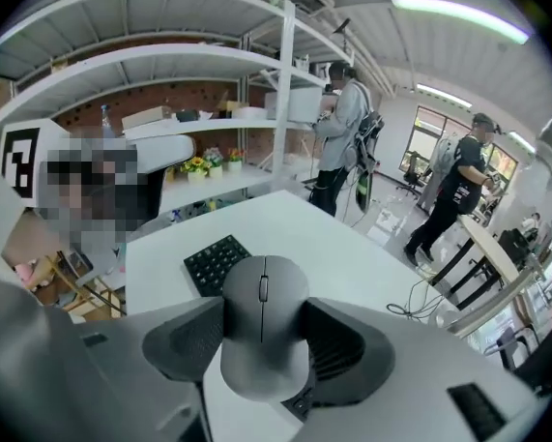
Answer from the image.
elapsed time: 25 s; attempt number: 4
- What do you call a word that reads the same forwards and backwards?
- A palindrome
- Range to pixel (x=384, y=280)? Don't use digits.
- thirty centimetres
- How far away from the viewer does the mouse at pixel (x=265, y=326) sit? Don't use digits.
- nine centimetres
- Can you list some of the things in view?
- Mouse, black keypad, white table, shelves, flowers, people, cables
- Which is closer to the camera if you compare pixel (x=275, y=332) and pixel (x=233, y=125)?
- pixel (x=275, y=332)
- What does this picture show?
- A gripper holds a grey computer mouse above a white table, with shelves, potted flowers and two standing people in the room behind.
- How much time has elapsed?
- The elapsed time is 25 seconds.
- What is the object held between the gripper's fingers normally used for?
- Moving a cursor and clicking on a computer
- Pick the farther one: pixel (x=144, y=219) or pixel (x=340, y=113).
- pixel (x=340, y=113)
